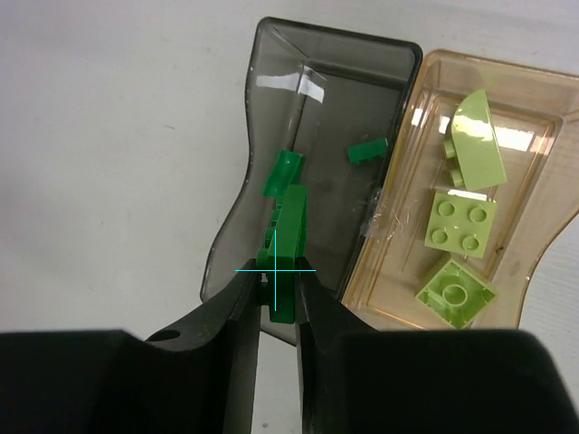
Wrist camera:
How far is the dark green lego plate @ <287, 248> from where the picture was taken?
approx. 12.9 centimetres
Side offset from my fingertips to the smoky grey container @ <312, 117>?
right by 2.0 centimetres
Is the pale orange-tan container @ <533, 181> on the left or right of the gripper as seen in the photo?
right
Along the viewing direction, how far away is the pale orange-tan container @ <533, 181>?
approx. 19.7 centimetres
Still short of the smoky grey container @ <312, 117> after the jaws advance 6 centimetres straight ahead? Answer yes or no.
yes
